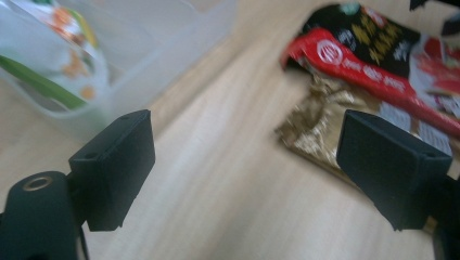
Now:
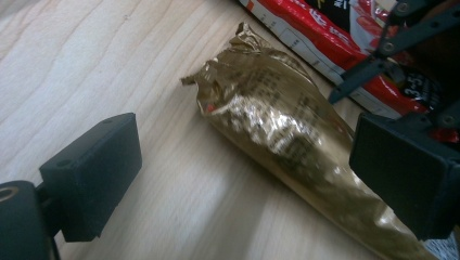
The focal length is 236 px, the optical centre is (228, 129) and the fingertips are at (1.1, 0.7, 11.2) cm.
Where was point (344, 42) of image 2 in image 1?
[398, 90]
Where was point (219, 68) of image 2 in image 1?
[298, 114]
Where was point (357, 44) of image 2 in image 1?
[414, 89]
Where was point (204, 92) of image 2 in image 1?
[288, 133]
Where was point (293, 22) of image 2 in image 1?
[351, 82]
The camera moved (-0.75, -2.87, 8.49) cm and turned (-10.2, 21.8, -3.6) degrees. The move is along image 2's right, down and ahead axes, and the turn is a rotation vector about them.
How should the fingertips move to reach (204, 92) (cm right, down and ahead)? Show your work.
Match in image 1: (288, 133)
Lens distortion: small
Without the rotation = (288, 133) rotated by (10.2, -21.8, 3.6) degrees = (198, 91)
Disparity in x = 198 − 204 = -6 px, too small to triangulate
Estimated depth ≈ 11.9 cm
Right of the camera = (x − centre x) × depth ÷ focal length = (204 − 228) × 11.9 ÷ 236 = -1.2 cm
Down from the camera = (y − centre y) × depth ÷ focal length = (92 − 129) × 11.9 ÷ 236 = -1.9 cm
From the fingertips = (right, down, depth) − fingertips = (-1.2, -1.9, 11.9) − (1.1, 0.7, 11.2) = (-2.3, -2.6, 0.7) cm
Between the fingers? no
